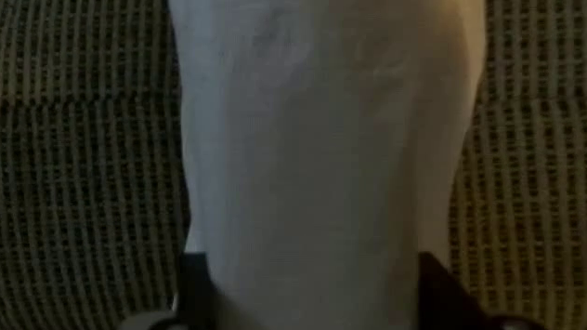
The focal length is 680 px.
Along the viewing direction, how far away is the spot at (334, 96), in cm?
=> 14.9 centimetres
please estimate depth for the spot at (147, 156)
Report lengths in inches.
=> 9.0 inches
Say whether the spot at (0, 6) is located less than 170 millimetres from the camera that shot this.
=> no
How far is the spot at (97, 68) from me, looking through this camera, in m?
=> 0.236 metres
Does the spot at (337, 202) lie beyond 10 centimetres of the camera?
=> yes
